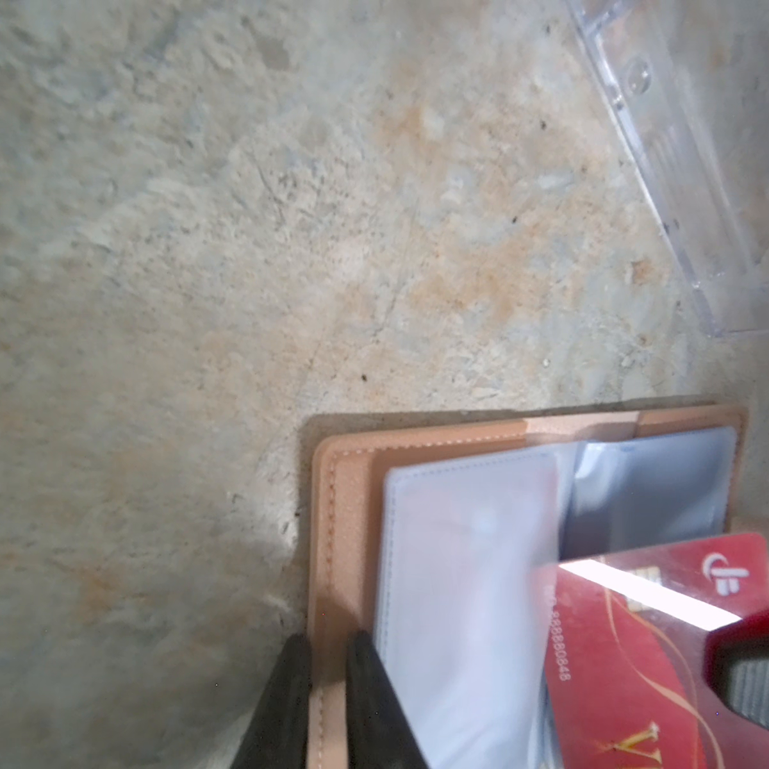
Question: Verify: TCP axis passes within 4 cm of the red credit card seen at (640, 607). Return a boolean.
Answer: False

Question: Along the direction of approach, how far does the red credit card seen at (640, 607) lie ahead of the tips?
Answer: 2.3 cm

